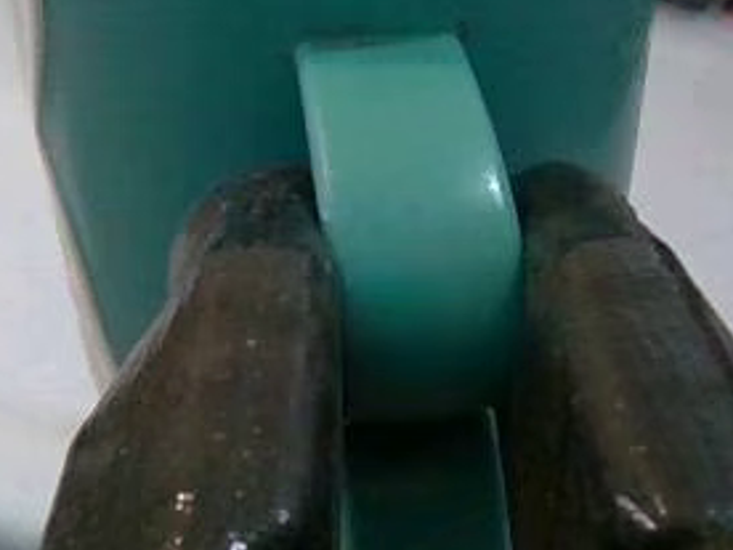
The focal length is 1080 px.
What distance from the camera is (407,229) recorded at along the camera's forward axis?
0.079 meters

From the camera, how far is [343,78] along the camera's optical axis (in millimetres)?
88

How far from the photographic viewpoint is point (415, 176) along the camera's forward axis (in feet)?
0.266

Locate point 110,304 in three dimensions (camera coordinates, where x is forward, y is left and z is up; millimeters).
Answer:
(132, 31, -3)

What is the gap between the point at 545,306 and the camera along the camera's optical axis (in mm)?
72

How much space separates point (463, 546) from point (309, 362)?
33mm

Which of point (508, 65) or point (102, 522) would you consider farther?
point (508, 65)

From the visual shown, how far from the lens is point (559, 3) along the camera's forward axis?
98mm

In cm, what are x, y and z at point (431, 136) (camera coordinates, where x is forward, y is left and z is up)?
(8.3, -0.5, 1.1)

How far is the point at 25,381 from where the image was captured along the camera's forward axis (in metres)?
0.272

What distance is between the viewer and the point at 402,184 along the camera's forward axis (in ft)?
0.265

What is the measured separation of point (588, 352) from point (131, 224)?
66 mm

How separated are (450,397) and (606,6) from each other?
4.7 centimetres

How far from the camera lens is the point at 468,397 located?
0.264ft

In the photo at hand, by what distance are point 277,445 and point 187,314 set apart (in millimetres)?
13

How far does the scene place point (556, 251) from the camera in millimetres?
77

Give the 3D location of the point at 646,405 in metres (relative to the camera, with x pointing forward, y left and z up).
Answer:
(0.063, -0.016, -0.007)
